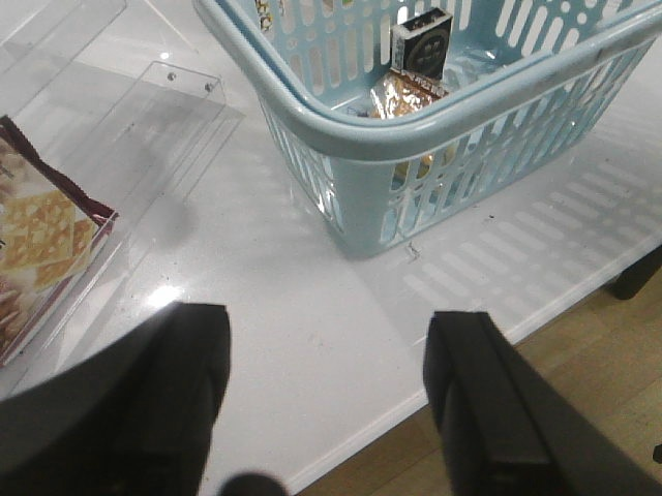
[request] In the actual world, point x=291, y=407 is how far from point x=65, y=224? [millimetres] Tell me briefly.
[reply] Roughly 220 mm in a straight line.
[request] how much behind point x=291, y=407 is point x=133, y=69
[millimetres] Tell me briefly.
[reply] The gap is 200 mm.
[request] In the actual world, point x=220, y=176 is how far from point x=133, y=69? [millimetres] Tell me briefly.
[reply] Somewhere around 188 mm.
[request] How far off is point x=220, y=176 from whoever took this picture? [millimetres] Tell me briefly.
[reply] Looks like 474 mm.
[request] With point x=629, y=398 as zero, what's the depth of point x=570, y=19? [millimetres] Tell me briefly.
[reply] Around -710 mm, I think.
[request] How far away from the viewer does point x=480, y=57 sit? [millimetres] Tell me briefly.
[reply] 537 mm.
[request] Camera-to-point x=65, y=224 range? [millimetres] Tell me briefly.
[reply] Around 391 mm.
